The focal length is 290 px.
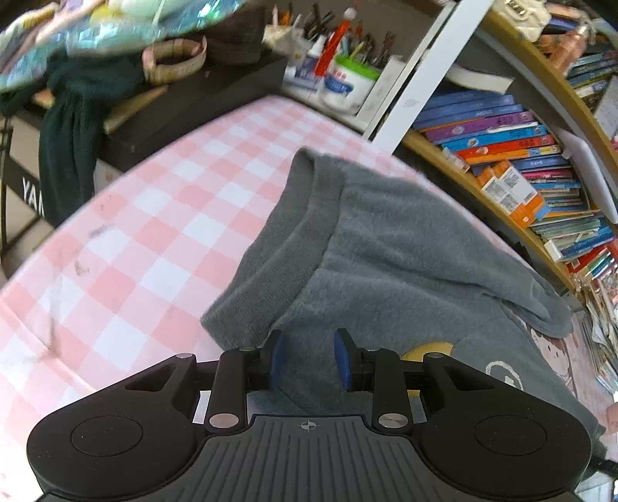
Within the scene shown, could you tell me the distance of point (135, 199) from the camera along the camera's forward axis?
0.190 meters

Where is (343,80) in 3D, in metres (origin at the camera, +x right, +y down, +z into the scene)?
(0.058, -0.328, 0.431)

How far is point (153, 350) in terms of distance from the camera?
139mm

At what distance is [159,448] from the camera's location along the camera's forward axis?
45 millimetres

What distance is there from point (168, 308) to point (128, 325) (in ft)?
0.092

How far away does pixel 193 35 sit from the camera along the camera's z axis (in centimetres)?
27.4

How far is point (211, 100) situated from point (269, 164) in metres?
0.109

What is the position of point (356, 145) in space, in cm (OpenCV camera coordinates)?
(7.1, -18.5, 41.2)

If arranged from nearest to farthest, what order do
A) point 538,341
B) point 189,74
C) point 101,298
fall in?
point 101,298
point 189,74
point 538,341

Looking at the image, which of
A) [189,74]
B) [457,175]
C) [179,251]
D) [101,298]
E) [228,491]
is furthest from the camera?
[457,175]

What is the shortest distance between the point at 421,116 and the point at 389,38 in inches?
8.04

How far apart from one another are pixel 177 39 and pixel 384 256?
0.381 m

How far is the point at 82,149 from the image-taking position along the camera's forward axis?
0.657 feet

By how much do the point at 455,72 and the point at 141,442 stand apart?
54.3cm

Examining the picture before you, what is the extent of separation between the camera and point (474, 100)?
40.6 centimetres

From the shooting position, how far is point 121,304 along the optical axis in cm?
14.4

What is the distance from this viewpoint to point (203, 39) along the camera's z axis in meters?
0.279

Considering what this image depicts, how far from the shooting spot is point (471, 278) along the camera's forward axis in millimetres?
264

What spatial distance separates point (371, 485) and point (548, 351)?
18.67 inches

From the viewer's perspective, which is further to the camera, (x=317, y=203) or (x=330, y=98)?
(x=330, y=98)

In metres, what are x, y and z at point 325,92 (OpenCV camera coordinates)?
(0.027, -0.321, 0.463)

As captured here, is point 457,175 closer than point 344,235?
No

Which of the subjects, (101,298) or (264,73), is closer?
(101,298)
